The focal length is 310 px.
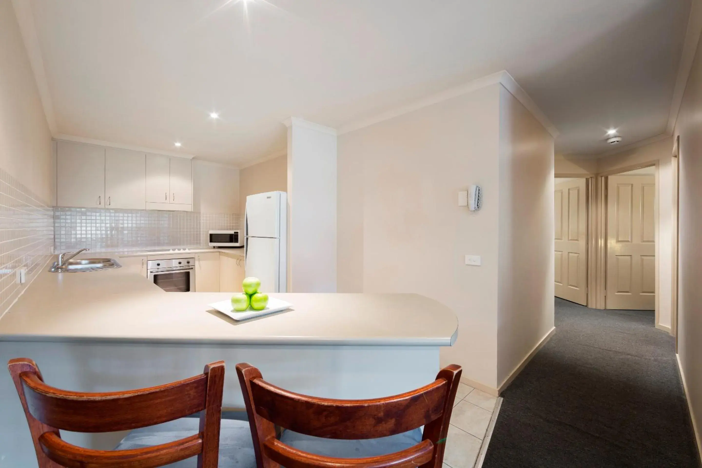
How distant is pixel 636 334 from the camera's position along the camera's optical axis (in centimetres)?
348

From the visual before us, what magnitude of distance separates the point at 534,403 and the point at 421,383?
1.61m

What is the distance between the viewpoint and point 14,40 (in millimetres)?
1546

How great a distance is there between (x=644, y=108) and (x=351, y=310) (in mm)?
3382

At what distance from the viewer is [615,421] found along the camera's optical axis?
194 centimetres

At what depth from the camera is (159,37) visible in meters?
1.80

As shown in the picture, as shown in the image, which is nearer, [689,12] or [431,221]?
[689,12]

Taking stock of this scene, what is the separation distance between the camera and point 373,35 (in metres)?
1.77

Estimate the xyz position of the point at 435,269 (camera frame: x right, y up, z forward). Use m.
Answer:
(0.70, -0.30, 2.56)

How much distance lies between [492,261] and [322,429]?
78.2 inches

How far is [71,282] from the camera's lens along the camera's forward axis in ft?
6.47

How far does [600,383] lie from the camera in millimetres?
2410

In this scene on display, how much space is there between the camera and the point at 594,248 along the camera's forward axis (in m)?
4.62

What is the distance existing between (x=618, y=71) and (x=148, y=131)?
4.36 meters

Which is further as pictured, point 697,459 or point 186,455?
point 697,459

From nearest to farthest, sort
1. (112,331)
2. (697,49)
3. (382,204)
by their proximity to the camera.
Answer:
(112,331)
(697,49)
(382,204)

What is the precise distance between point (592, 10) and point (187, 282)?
191 inches

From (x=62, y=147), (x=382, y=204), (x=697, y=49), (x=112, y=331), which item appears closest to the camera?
(x=112, y=331)

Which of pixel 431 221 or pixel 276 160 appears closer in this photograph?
pixel 431 221

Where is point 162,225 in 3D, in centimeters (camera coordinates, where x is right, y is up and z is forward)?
(-284, 13, 470)

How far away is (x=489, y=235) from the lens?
7.38 feet

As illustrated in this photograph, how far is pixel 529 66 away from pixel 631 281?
419 centimetres

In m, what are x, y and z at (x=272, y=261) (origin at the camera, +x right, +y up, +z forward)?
(-0.78, -0.27, 3.13)
